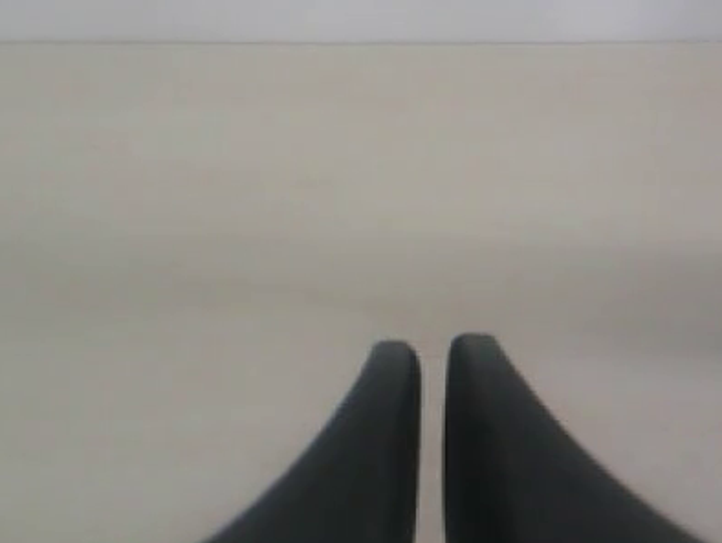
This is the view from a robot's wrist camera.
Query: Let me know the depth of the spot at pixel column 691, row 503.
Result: About 32.5 cm
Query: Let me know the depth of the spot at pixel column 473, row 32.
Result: About 65.5 cm
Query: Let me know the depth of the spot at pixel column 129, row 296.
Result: About 44.4 cm
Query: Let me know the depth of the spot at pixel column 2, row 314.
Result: About 43.8 cm
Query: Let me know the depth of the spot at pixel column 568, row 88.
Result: About 59.3 cm
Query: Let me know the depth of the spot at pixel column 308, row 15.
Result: About 65.9 cm
